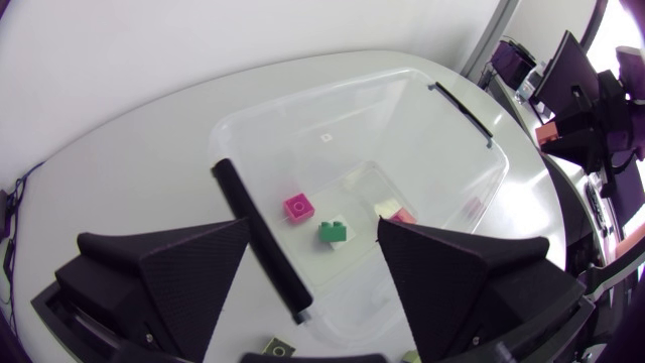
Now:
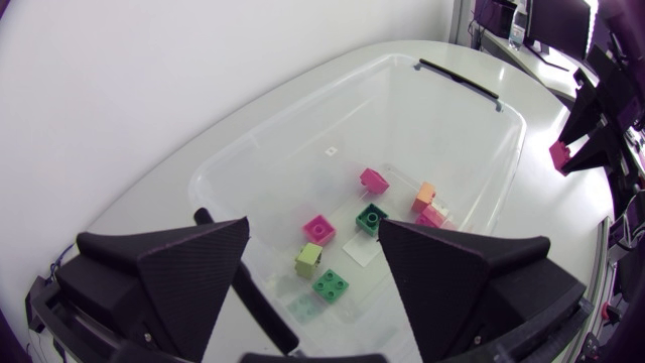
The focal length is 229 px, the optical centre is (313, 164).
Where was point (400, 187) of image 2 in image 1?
[380, 185]
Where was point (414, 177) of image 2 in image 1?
[395, 183]
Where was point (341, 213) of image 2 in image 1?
[321, 196]
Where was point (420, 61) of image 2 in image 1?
[436, 83]
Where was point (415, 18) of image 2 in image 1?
[436, 40]
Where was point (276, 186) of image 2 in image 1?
[281, 153]
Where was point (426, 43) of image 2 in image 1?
[439, 67]
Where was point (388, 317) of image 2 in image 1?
[345, 300]
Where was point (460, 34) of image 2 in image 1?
[473, 70]
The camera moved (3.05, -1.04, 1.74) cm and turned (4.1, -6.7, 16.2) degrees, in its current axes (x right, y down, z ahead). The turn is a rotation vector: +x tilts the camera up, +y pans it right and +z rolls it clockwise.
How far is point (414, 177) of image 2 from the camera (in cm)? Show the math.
Same point in image 1: (395, 183)
Lens distortion: too large to triangulate
Depth ≈ 34.0 cm
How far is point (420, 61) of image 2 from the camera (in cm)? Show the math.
Same point in image 1: (436, 83)
Lens distortion: too large to triangulate
Depth ≈ 23.0 cm
